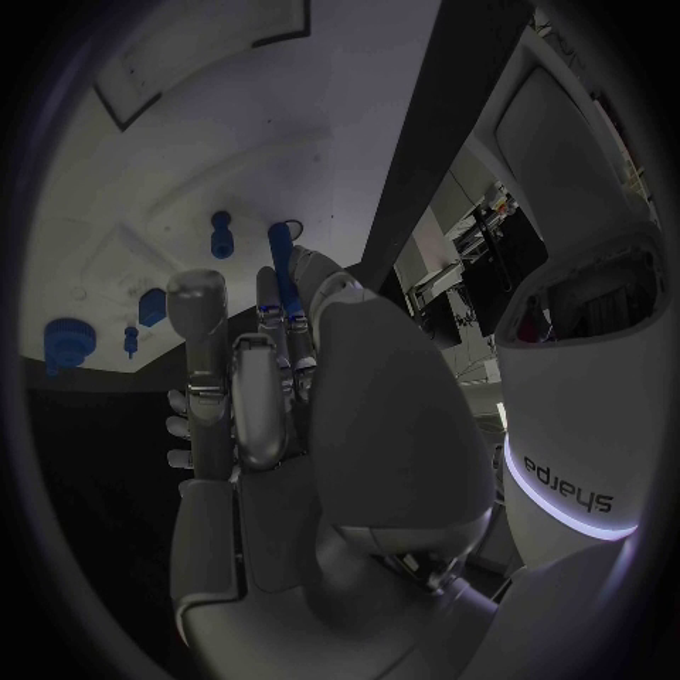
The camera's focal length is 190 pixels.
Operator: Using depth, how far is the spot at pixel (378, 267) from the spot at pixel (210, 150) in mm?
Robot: about 263 mm
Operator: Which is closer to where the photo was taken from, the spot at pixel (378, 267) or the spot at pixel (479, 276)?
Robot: the spot at pixel (378, 267)
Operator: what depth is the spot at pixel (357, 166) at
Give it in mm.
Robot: about 108 mm
